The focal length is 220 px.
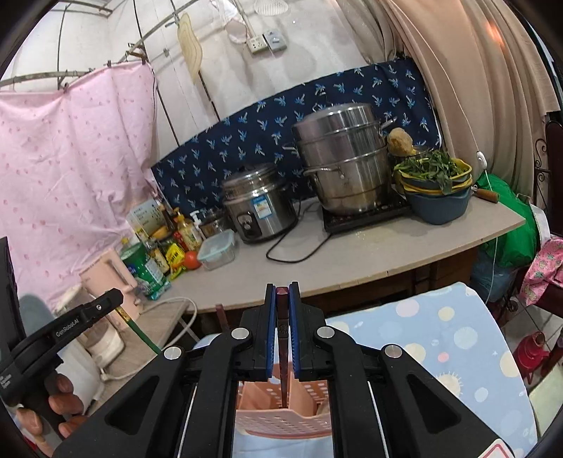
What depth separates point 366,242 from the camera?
0.578 m

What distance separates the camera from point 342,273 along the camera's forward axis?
0.505m

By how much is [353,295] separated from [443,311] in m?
0.293

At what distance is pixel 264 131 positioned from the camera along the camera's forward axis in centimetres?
88.5

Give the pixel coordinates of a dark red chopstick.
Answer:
(282,349)

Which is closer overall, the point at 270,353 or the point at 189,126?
the point at 270,353

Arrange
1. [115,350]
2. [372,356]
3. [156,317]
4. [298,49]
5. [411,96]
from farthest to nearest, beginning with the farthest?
[298,49] → [411,96] → [156,317] → [115,350] → [372,356]

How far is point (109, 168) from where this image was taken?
74.6cm

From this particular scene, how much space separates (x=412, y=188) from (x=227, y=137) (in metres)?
0.798

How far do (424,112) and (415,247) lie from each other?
2.033 ft

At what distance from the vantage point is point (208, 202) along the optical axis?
1.126 m

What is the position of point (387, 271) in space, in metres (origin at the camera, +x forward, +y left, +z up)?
(0.448, -0.236, -0.077)

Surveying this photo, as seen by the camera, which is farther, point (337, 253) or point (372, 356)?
point (337, 253)

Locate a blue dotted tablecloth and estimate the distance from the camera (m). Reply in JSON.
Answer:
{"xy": [436, 335], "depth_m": 0.282}

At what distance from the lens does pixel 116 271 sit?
56.1 cm

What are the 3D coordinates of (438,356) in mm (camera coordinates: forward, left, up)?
(246, -252, -194)

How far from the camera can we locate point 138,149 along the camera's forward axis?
2.917 feet

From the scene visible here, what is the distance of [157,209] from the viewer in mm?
1058

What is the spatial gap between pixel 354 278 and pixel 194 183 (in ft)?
3.082
